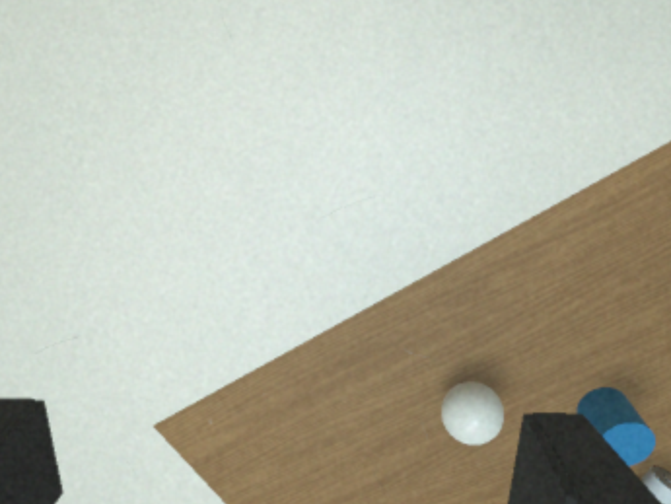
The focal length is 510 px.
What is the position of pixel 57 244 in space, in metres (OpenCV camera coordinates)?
(-0.176, -0.004, 0.329)

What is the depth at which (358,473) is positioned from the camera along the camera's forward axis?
375 mm

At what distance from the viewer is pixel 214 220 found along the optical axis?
316 millimetres

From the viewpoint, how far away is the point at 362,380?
347 mm

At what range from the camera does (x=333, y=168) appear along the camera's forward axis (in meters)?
0.300

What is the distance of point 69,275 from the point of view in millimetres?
336

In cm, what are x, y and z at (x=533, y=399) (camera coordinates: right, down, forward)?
(13.6, 10.2, 34.2)

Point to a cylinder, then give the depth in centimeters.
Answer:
[617,423], 30.3 centimeters

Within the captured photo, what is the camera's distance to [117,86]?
0.965 feet

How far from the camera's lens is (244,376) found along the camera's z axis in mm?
353

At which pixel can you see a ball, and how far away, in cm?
(471, 413), 30.8 cm

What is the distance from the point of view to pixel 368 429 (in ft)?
1.182
